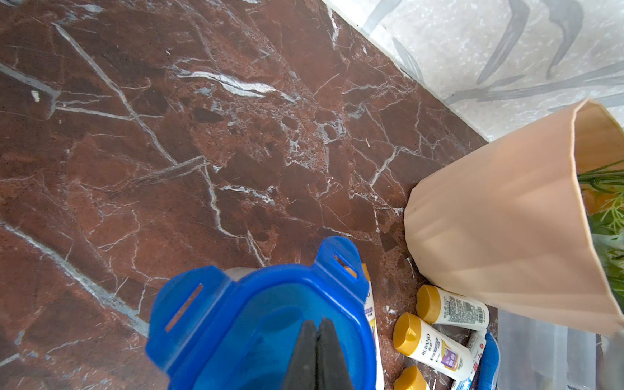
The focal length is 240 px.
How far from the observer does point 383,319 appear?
11.45 inches

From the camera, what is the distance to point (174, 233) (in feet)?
0.704

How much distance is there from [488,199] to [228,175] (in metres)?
0.248

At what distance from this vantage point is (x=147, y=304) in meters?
0.197

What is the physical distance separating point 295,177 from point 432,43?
0.324 meters

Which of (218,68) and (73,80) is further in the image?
(218,68)

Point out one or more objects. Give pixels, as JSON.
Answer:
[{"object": "jar lid", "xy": [253, 317]}]

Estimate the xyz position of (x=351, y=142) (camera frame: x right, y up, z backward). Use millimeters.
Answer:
(53, 65, -323)

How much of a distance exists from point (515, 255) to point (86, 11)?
0.422 metres

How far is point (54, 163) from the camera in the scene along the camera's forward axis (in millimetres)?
189

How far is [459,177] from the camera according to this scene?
26.3cm

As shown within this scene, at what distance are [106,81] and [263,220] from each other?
0.179 metres

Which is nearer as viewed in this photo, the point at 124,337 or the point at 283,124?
the point at 124,337

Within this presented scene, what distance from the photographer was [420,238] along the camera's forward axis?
299mm

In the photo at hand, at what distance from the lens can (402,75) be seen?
15.71 inches

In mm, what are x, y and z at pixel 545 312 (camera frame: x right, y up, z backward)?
(200, -95, -202)

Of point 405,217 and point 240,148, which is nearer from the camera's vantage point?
point 240,148

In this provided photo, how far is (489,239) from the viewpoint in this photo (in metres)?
0.216
